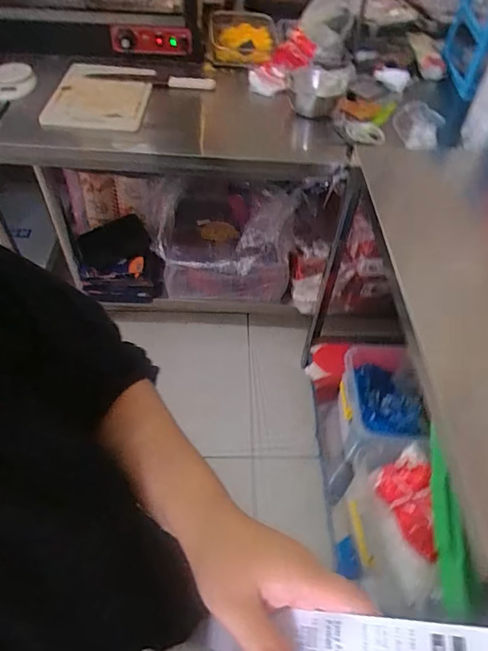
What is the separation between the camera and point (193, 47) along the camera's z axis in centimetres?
143.6

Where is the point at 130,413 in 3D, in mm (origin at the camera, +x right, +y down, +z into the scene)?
(-92, 72, 369)

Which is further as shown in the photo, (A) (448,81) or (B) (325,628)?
(A) (448,81)

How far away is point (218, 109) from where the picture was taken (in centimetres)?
138.2

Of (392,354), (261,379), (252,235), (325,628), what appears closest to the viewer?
(325,628)

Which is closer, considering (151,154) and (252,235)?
(151,154)

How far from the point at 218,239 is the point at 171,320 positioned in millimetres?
430

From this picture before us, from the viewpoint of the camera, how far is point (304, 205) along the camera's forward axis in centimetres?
155.2

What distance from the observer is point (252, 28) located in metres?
1.556

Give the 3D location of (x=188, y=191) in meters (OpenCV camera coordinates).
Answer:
(-0.192, -0.464, 1.576)

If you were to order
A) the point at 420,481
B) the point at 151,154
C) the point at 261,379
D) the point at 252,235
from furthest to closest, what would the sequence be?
1. the point at 261,379
2. the point at 252,235
3. the point at 151,154
4. the point at 420,481

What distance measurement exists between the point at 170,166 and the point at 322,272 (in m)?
0.599

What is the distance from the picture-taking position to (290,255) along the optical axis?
152.1 cm

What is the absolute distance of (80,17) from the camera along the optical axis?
4.564 feet

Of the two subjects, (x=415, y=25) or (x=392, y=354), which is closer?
(x=392, y=354)

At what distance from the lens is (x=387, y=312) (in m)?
1.563

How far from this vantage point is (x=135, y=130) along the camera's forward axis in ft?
3.860

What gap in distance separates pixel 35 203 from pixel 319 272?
867 millimetres

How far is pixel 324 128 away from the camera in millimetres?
1241

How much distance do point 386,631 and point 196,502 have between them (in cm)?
13.6

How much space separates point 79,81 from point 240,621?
4.601 feet

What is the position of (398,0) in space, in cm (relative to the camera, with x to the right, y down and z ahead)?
(54.3, -114.0, 159.5)

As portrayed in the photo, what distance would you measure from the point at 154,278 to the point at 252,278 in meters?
0.338
